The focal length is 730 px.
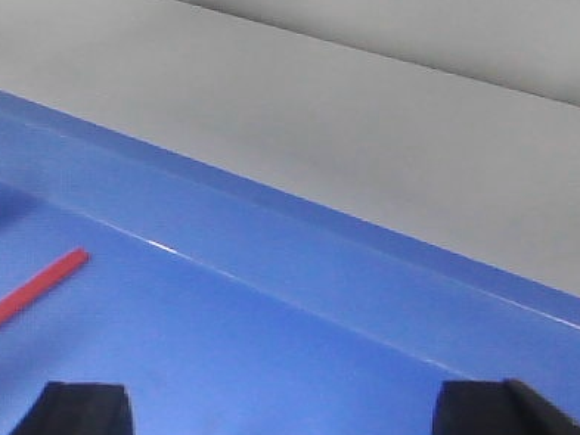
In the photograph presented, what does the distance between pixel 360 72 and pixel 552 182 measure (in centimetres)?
12.9

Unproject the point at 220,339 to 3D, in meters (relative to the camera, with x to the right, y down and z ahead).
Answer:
(-0.024, 0.042, 0.249)

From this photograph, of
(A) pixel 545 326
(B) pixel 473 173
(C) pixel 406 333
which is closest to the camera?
(A) pixel 545 326

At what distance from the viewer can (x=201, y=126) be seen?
0.36 metres

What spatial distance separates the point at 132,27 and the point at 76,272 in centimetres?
22.9

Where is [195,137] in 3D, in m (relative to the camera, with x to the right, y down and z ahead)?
(-0.046, -0.039, 0.355)

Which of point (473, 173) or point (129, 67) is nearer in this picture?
point (473, 173)

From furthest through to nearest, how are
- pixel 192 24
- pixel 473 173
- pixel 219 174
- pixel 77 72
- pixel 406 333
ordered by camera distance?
pixel 192 24 > pixel 77 72 > pixel 473 173 > pixel 219 174 > pixel 406 333

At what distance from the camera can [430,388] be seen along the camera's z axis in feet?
0.77

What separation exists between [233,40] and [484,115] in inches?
6.21

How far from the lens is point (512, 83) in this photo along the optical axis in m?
0.41

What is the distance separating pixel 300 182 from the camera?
1.074 feet

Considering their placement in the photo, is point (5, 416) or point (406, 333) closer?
point (5, 416)

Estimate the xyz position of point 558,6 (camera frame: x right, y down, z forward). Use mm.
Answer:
(133, -105, 372)

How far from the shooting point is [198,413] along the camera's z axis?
0.739 ft

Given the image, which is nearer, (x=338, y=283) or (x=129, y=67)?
(x=338, y=283)

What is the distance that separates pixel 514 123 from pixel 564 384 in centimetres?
17.9

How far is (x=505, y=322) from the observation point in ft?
0.75

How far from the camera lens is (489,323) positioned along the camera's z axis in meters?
0.23

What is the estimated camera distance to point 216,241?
0.898 feet

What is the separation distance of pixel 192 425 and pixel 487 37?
0.27 m

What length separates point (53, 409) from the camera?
10.5cm

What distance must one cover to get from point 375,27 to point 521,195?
157 millimetres
